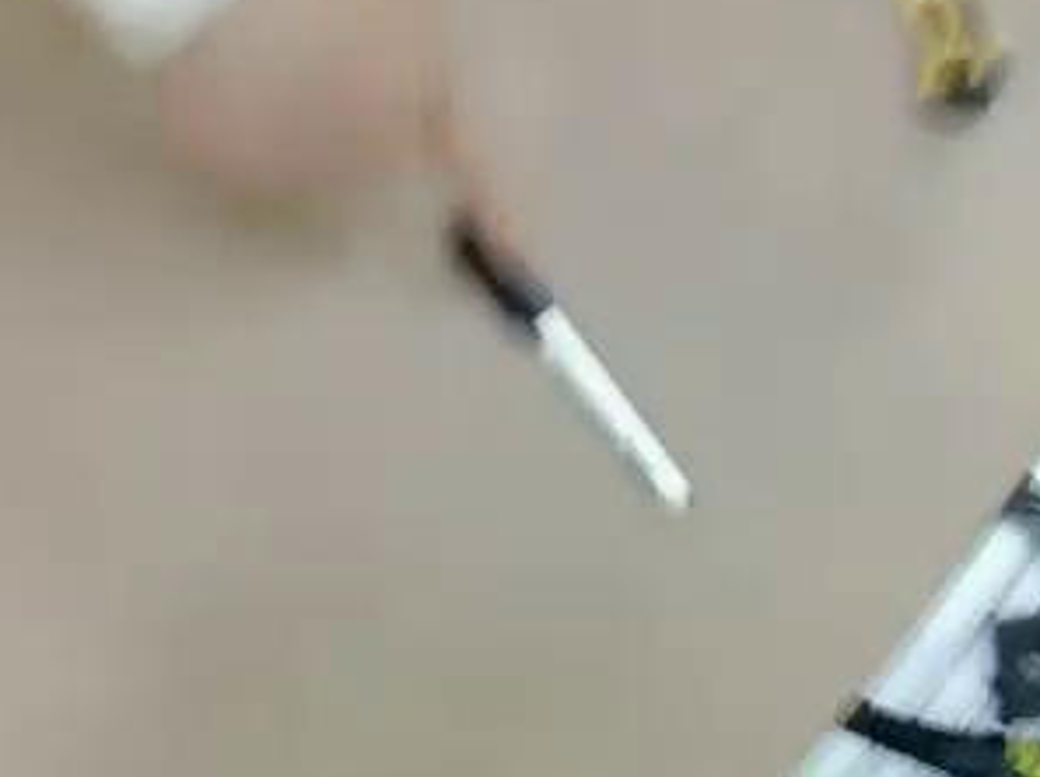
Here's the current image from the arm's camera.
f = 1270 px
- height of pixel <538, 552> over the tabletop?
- ~0.0 cm.
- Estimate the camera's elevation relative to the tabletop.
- ~47.1 cm.
